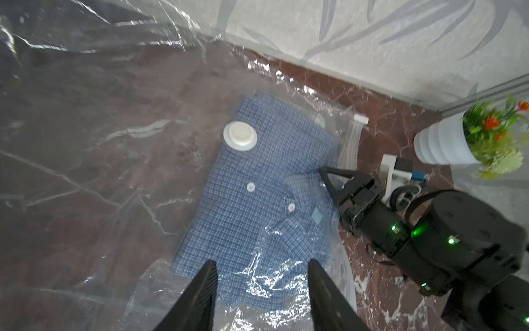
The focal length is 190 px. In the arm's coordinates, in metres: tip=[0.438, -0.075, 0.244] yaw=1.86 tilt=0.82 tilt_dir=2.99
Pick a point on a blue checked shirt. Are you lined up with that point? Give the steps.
Blue checked shirt: at (261, 240)
Where the gripper would land if lowered straight down: (210, 236)
Gap right in the image: about 0.073 m
Gap up in the image: about -0.008 m
Image right, in the arm's axes = (cos(yaw), sin(yaw)) = (cos(1.86), sin(1.86)) = (-0.285, 0.958)
Image up, in the arm's axes = (-sin(yaw), cos(yaw)) = (-0.958, -0.285)
Move = gap right * image right + gap up * image up = 0.073 * (-0.285, 0.958) + (-0.008) * (-0.958, -0.285) = (-0.013, 0.072) m
Goal = tip + move = (0.438, -0.075) + (-0.013, 0.072) = (0.425, -0.003) m
Distance to move = sqrt((-0.013)^2 + 0.072^2) = 0.073 m
Lined up (within 0.02 m)? 0.073 >= 0.02, so no
